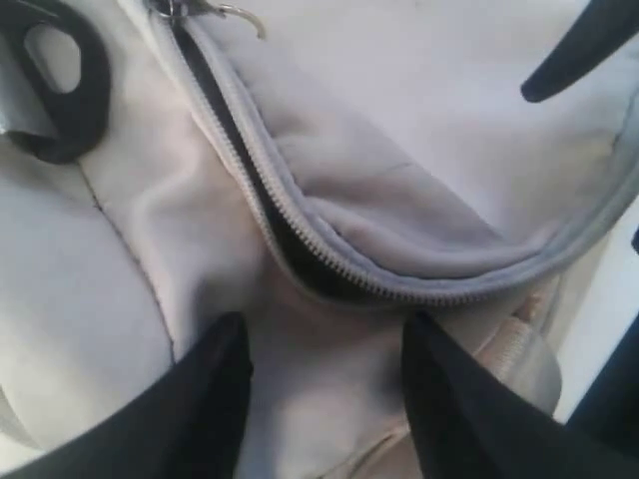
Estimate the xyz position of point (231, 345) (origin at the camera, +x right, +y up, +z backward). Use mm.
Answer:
(-18, -27, -103)

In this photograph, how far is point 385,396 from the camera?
0.123 m

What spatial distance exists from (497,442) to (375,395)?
0.052m

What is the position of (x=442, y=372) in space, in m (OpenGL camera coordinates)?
(0.024, -0.030, -0.095)

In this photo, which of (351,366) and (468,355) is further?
(351,366)

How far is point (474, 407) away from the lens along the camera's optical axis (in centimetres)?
8.3

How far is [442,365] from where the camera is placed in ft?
0.312

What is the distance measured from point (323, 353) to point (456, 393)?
4.3cm

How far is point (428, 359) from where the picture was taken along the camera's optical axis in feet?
0.341

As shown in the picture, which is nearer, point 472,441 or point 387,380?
point 472,441

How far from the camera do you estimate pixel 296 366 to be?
0.123 metres

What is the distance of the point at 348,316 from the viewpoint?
0.125 metres

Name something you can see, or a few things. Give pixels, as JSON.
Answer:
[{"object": "slider", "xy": [178, 10]}]

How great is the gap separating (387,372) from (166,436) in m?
0.064

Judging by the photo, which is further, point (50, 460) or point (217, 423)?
point (217, 423)

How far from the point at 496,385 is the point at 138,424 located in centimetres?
5.8

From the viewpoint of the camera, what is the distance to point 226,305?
0.118m

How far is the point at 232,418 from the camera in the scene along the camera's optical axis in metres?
0.104
